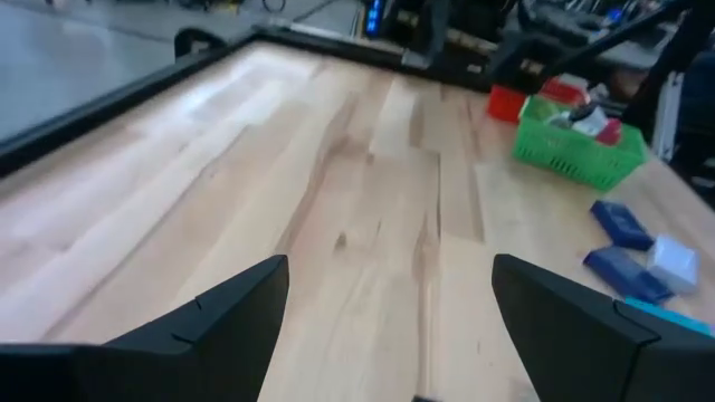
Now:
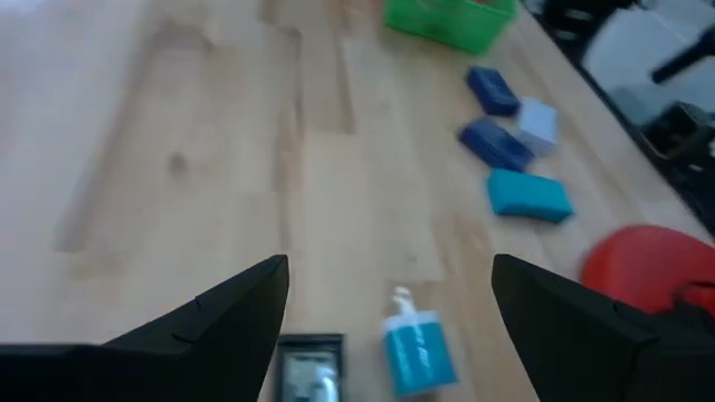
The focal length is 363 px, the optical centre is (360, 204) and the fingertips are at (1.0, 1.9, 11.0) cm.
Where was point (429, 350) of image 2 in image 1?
out of view
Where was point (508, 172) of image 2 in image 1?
[640, 302]
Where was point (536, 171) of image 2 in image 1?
[674, 309]
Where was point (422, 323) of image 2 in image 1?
out of view
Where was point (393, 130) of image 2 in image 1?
[520, 245]
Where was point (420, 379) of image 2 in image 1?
out of view
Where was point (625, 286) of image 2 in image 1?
out of view
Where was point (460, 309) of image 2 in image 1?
out of view
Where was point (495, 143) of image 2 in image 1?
[625, 272]
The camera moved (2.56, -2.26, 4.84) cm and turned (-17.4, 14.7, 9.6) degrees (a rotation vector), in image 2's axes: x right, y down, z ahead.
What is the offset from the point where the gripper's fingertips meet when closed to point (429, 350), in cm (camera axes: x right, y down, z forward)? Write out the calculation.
Same point in image 1: out of view, so can't triangulate
Depth ≈ 16.9 cm
Right of the camera = (x - centre x) · depth / focal length = (429 - 360) · 16.9 / 363 = 3.2 cm
Down from the camera = (y - centre y) · depth / focal length = (350 - 204) · 16.9 / 363 = 6.8 cm
Offset = (right, down, depth) - fingertips = (3.2, 6.8, 16.9) - (1.0, 1.9, 11.0) = (2.2, 4.9, 5.9) cm
If I closed now, would that point be between the fingertips? no
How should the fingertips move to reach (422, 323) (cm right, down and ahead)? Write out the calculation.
Same point in image 1: out of view, so can't triangulate
Depth ≈ 17.6 cm
Right of the camera = (x - centre x) · depth / focal length = (422 - 360) · 17.6 / 363 = 3.0 cm
Down from the camera = (y - centre y) · depth / focal length = (323 - 204) · 17.6 / 363 = 5.8 cm
Offset = (right, down, depth) - fingertips = (3.0, 5.8, 17.6) - (1.0, 1.9, 11.0) = (2.0, 3.9, 6.6) cm
If I closed now, would that point be between the fingertips? no
